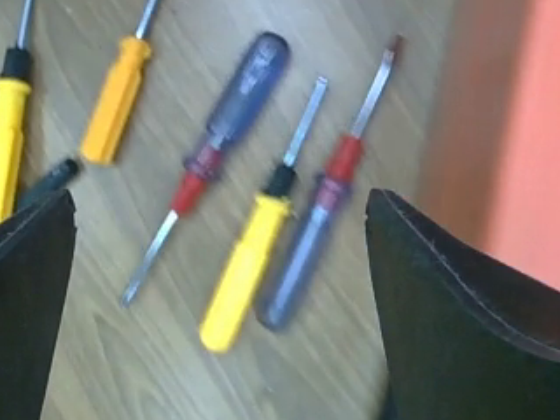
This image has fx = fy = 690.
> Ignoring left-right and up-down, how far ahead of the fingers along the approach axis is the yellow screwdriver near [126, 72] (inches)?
6.5 inches
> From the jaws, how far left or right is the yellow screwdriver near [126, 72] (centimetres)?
5.4 centimetres to the left
